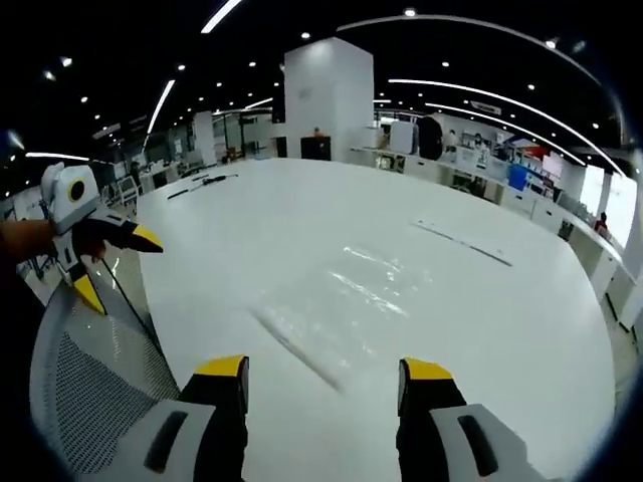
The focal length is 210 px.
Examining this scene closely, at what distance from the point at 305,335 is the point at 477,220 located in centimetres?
65.0

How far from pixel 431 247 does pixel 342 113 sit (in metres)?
2.702

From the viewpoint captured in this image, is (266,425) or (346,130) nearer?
(266,425)

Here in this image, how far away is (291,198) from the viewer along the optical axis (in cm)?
67.1

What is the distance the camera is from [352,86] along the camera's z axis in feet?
7.309

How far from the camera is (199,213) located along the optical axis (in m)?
0.613

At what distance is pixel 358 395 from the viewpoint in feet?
0.604

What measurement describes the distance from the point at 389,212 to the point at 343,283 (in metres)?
0.332

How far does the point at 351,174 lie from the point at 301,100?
7.911 feet

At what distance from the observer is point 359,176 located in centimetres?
93.1

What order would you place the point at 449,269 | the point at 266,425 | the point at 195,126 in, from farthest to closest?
the point at 195,126 > the point at 449,269 > the point at 266,425

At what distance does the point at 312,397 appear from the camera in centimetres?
18.4

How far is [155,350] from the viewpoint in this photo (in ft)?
0.719

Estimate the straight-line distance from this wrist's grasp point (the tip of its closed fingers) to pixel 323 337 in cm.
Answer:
12.6

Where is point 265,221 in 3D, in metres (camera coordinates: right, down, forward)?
(-0.144, -0.097, 0.528)

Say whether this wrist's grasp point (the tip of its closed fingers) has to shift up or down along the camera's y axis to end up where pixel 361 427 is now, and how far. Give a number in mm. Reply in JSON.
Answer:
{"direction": "down", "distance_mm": 105}

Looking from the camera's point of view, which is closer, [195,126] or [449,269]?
[449,269]

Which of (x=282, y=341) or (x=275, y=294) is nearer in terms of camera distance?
(x=282, y=341)

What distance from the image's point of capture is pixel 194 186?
986mm

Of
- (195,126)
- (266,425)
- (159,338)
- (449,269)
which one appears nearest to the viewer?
(266,425)

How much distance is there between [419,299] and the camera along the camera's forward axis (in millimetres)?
294

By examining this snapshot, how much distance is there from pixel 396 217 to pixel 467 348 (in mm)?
398

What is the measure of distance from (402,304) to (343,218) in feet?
0.990

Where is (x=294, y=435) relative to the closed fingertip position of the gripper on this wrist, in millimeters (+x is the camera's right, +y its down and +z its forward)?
(-37, 110, 20)

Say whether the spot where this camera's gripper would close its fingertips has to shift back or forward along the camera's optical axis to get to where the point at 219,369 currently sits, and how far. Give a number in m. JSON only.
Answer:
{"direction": "back", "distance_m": 0.045}

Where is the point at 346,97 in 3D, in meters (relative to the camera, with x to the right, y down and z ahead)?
(0.328, -2.182, 2.256)

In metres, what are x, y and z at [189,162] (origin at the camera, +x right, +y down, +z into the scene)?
(-3.513, -2.582, 4.424)
